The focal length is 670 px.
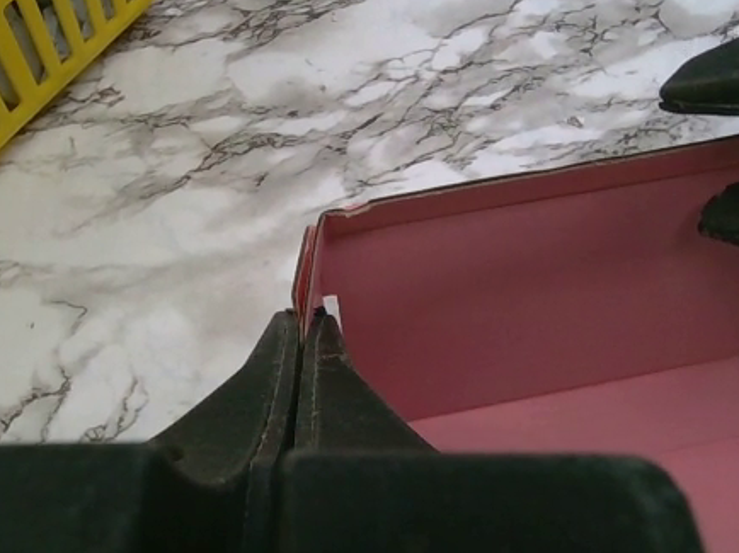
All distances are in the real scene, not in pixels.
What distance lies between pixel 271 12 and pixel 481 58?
0.10 meters

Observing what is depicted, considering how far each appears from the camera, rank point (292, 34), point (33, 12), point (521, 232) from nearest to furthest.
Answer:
point (521, 232) < point (33, 12) < point (292, 34)

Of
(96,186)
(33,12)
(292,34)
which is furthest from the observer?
(292,34)

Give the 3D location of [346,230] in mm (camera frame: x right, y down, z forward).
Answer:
(-5, -10, 145)

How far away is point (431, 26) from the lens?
306mm

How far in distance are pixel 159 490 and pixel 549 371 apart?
7.07 inches

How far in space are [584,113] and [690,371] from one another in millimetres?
118

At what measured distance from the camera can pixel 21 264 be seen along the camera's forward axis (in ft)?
0.81

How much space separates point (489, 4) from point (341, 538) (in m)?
0.32

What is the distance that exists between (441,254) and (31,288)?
0.17 meters

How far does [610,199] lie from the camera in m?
0.16

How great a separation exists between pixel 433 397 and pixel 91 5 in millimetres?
208

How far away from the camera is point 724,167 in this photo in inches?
6.18

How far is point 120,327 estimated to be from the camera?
23.5 cm

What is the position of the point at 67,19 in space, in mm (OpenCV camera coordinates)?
(-120, -102, 254)

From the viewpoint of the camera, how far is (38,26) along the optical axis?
242 mm

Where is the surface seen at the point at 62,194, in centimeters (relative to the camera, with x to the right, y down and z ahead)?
(-12.4, -3.3, 26.2)

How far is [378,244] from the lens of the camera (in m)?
0.15

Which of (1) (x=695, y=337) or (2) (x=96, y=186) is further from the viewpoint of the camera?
(2) (x=96, y=186)

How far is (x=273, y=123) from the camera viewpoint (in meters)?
0.28

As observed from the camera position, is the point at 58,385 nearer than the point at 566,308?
No

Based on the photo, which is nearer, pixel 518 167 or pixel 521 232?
pixel 521 232

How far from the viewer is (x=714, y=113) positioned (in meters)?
0.13
